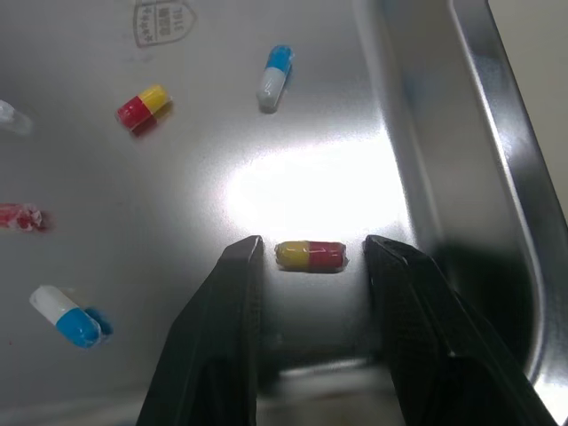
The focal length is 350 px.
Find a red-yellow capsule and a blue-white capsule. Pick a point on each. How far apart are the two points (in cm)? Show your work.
Red-yellow capsule: pixel (311, 256), depth ≈ 10.2 cm
Blue-white capsule: pixel (279, 64), depth ≈ 11.5 cm
Offset across the image ≈ 6.3 cm
Depth offset = 11.5 - 10.2 = 1.3 cm
Straight-line distance = sqrt(offset across the image^2 + depth offset^2) = sqrt(6.3^2 + 1.3^2) = 6.4 cm
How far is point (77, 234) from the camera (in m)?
0.113
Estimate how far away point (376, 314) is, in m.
0.101
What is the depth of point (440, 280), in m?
0.070
